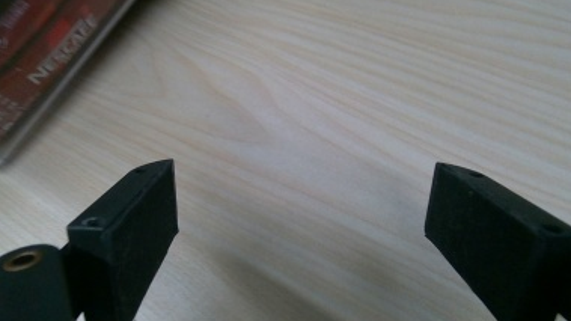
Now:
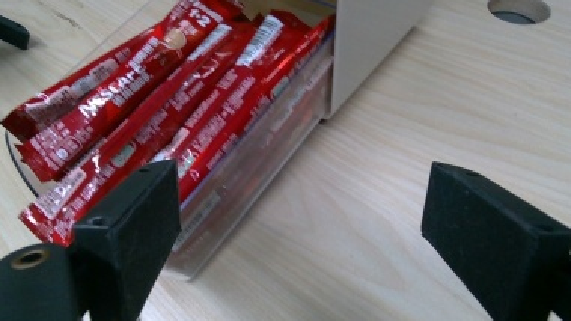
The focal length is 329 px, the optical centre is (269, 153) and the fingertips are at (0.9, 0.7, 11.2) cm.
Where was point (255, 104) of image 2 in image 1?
out of view
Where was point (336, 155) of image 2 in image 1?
[197, 14]
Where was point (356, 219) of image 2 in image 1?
[216, 77]
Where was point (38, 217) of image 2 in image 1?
out of view
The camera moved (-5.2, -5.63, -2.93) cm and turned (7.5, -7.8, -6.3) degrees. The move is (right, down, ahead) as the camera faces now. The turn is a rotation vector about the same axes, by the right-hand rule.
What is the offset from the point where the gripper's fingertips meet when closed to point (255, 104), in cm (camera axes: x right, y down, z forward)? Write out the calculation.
Same point in image 1: out of view, so can't triangulate
Depth ~ 15.3 cm
Right of the camera = (x - centre x) * depth / focal length = (255 - 269) * 15.3 / 329 = -0.7 cm
Down from the camera = (y - centre y) * depth / focal length = (104 - 153) * 15.3 / 329 = -2.3 cm
From the fingertips = (right, down, depth) - fingertips = (-0.7, -2.3, 15.3) - (0.9, 0.7, 11.2) = (-1.6, -3.0, 4.1) cm
Between the fingers? no
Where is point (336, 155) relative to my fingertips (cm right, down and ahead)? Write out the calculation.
Same point in image 1: (197, 14)
Lens distortion: small
With the camera's turn undone = (197, 14) rotated by (-7.5, 7.8, 6.3) degrees = (257, 60)
Parallax in y = 60 - 155 = -95 px
Pixels from centre = 60 - 153 = -93 px
Depth = (focal length * move down - pixels from centre * move ahead) / parallax = (329 * (-5.63) - (-93) * (-2.93)) / (-95) = (-1852.27 - 272.49) / (-95) = -2124.76 / (-95) = 22.4 cm
Right of the camera = (x - centre x) * depth / focal length = (336 - 269) * 22.4 / 329 = 4.6 cm
Down from the camera = (y - centre y) * depth / focal length = (155 - 153) * 22.4 / 329 = 0.1 cm
From the fingertips = (right, down, depth) - fingertips = (4.6, 0.1, 22.4) - (0.9, 0.7, 11.2) = (3.7, -0.6, 11.2) cm
Between the fingers? no
